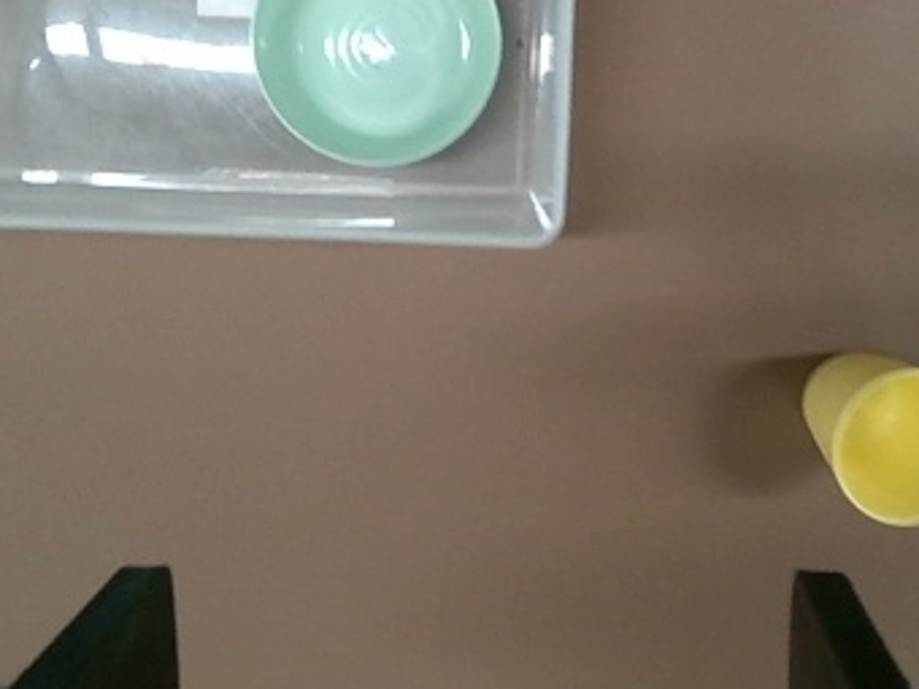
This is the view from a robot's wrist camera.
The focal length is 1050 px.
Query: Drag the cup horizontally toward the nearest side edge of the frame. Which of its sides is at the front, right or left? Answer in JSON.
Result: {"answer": "right"}
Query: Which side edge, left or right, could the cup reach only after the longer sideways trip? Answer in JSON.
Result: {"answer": "left"}
